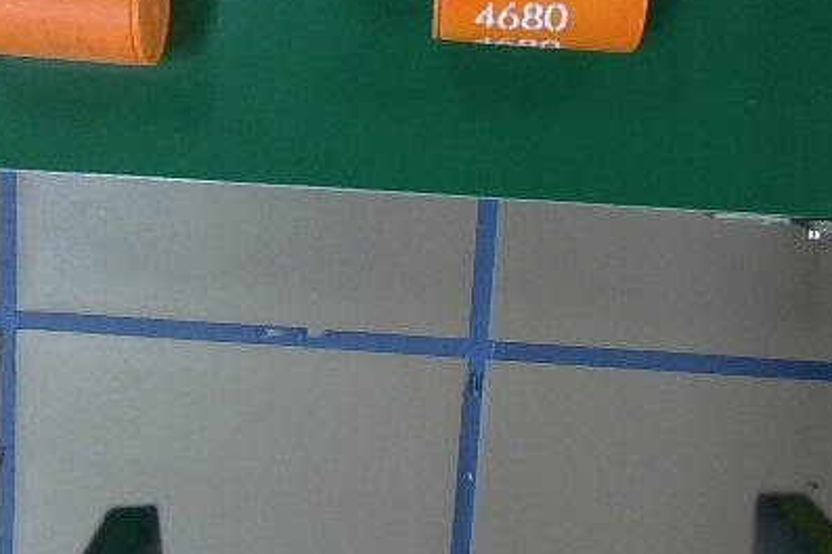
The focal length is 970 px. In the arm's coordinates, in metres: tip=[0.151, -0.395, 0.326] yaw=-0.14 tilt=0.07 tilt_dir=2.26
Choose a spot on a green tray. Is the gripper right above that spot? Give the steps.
Green tray: pixel (816, 76)
Where the gripper would land: (441, 243)
Gap right in the image ~ 0.155 m
Gap up in the image ~ 0.077 m
Image right, in the arm's axes = (cos(yaw), sin(yaw)) = (cos(-0.14), sin(-0.14)) = (0.990, -0.140)
Image up, in the arm's axes = (-sin(yaw), cos(yaw)) = (0.140, 0.990)
Move = gap right * image right + gap up * image up = 0.155 * (0.990, -0.140) + 0.077 * (0.140, 0.990) = (0.164, 0.055) m
New position = tip + move = (0.151, -0.395) + (0.164, 0.055) = (0.315, -0.340) m
Length of the move = sqrt(0.164**2 + 0.055**2) = 0.173 m
Lined up (within 0.02 m)? 0.173 >= 0.02, so no
